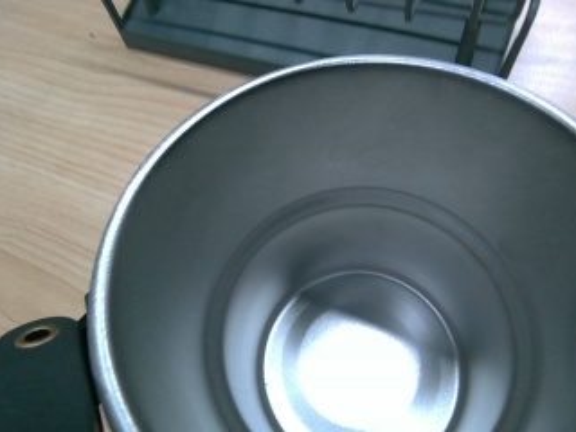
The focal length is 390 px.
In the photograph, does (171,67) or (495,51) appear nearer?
(495,51)

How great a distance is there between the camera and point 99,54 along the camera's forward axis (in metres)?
0.268

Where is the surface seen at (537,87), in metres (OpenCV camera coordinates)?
(0.134, -0.069, 0.198)

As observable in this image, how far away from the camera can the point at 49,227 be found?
19.8 cm

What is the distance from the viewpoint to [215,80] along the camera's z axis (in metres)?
0.237

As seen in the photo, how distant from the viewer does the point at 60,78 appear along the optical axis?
10.25 inches

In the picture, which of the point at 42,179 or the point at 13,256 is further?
the point at 42,179

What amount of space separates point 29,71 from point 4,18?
78mm

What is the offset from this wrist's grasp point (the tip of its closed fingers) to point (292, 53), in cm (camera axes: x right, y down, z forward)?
(-1.6, -9.5, 10.2)

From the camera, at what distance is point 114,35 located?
10.92 inches

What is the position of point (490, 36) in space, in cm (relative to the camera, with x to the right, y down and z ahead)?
(9.7, -8.6, 17.9)

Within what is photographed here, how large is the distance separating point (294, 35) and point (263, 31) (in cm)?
1.8

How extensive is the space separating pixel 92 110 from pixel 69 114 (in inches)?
0.55

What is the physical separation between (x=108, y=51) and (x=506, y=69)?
0.243 meters

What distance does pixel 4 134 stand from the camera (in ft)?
0.784

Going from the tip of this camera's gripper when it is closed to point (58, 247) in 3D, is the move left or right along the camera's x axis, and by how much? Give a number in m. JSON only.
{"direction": "left", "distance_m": 0.124}

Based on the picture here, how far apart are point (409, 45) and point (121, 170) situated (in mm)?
163

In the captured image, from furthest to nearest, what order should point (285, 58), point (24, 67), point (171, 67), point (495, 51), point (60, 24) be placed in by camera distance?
point (60, 24) > point (24, 67) > point (171, 67) > point (285, 58) > point (495, 51)

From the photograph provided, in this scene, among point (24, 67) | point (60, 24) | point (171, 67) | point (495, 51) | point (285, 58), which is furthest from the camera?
point (60, 24)

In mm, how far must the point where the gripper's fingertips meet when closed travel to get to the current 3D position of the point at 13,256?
166

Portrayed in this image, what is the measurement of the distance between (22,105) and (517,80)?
0.952 ft

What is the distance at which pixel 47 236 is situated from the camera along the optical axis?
195mm

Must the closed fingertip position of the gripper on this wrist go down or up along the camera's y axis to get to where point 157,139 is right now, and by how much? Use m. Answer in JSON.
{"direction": "up", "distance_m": 0.048}

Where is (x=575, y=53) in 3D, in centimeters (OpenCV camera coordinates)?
(16.4, -9.3, 20.8)

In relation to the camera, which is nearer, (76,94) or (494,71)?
(494,71)

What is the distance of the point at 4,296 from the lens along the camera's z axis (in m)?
0.181

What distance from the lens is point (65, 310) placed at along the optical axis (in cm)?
17.3
